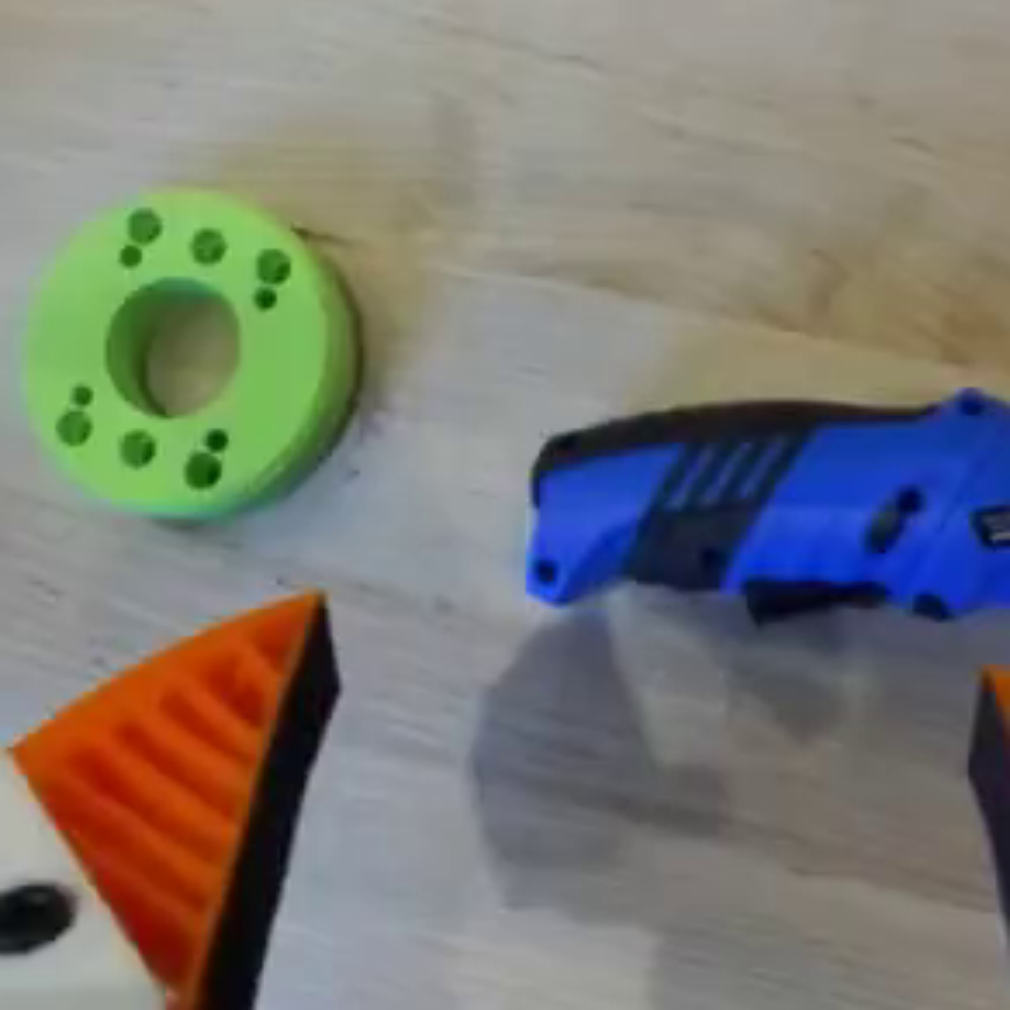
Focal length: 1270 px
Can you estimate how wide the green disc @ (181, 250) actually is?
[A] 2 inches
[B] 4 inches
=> [B] 4 inches
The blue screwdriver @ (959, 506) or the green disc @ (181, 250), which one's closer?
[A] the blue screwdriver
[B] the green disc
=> [A] the blue screwdriver
